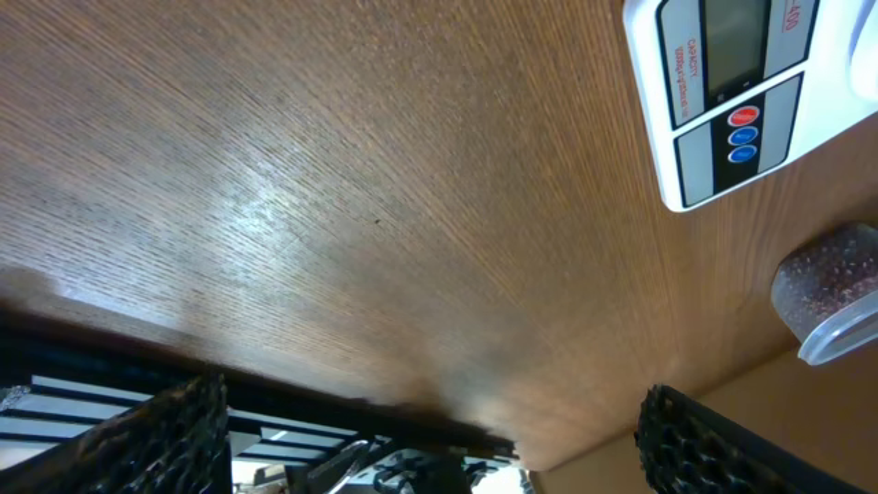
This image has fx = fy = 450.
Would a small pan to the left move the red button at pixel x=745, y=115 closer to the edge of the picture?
Yes
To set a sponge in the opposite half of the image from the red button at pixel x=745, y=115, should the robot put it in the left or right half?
Left
